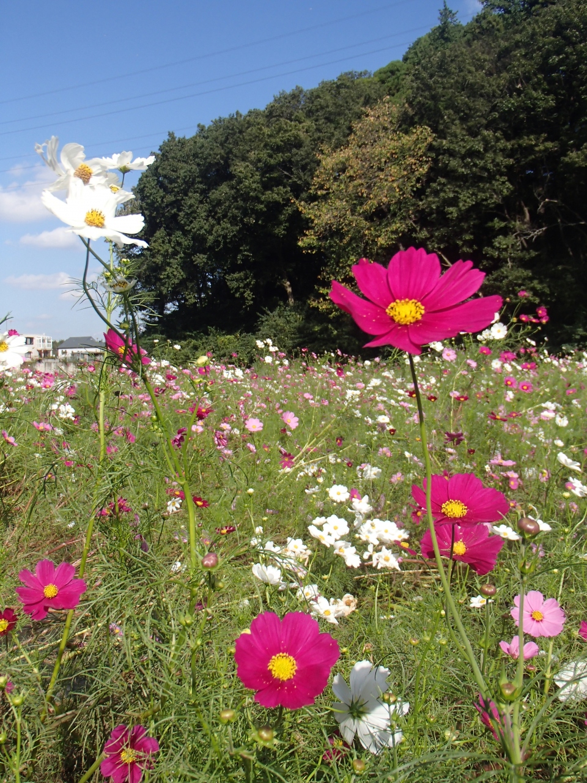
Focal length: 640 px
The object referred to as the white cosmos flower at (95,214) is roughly three inches long.
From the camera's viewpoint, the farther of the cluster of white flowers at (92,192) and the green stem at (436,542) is the cluster of white flowers.
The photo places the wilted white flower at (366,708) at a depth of eighteen inches.
